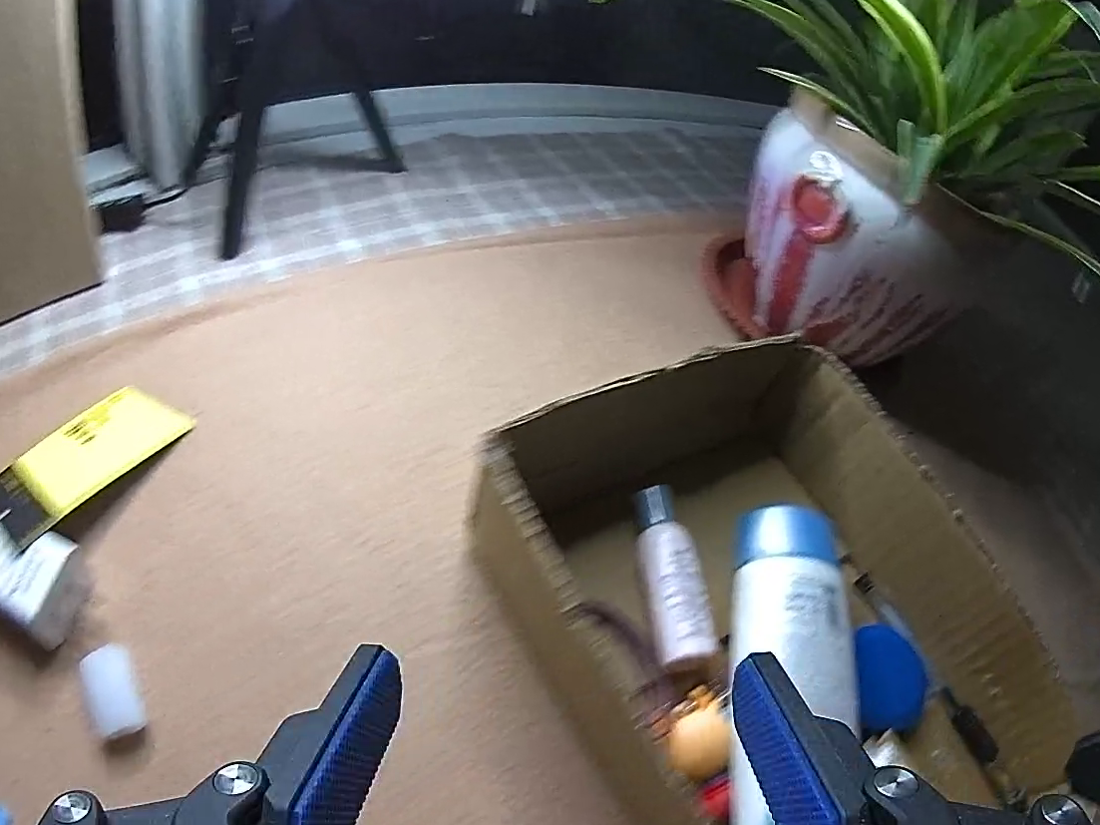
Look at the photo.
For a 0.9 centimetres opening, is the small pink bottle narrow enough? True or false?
False
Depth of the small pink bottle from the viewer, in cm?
23 centimetres
